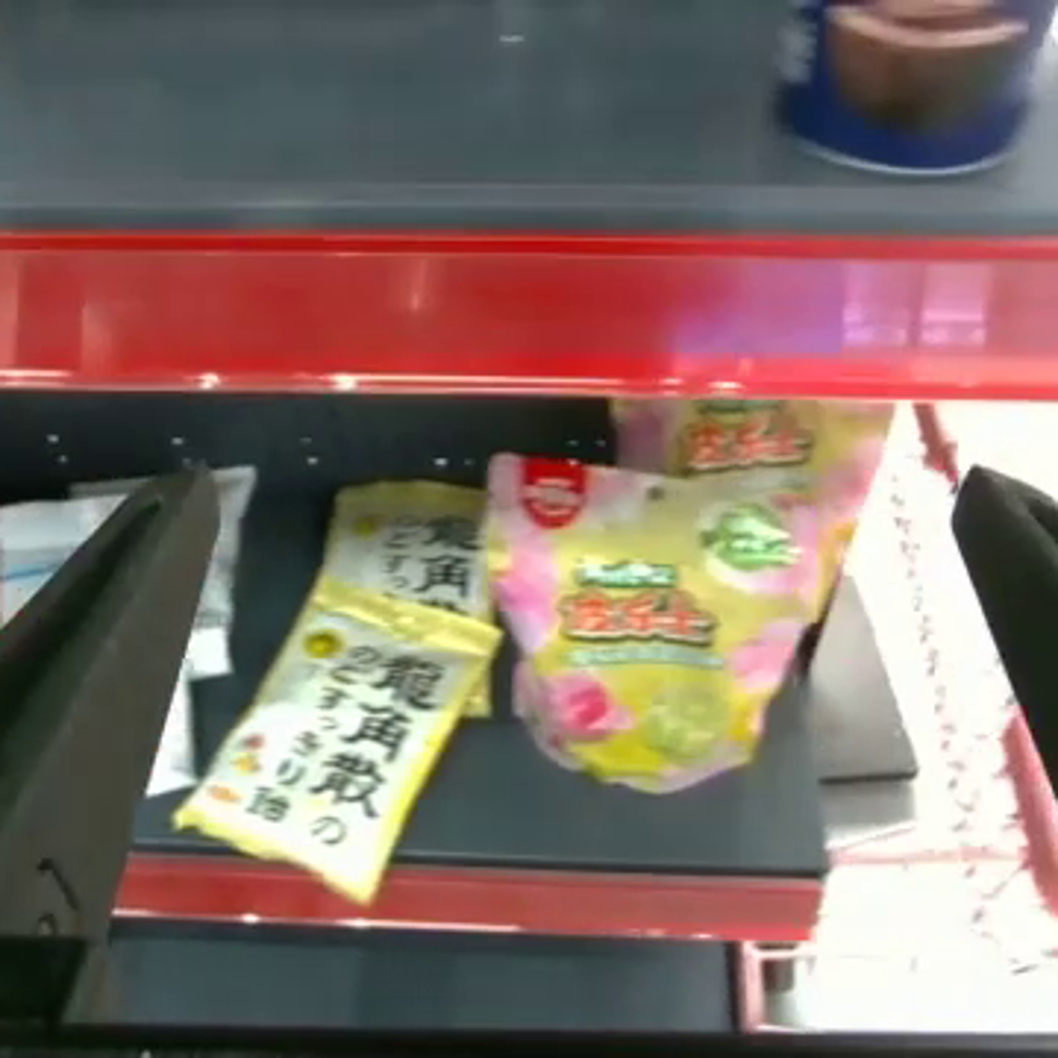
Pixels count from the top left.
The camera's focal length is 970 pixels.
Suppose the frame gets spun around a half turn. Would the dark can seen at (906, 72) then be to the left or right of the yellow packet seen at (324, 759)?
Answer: Left
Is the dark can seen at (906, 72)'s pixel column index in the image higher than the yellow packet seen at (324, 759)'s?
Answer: Yes
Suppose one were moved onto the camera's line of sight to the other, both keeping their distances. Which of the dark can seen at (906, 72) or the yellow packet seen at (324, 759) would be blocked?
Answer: The yellow packet
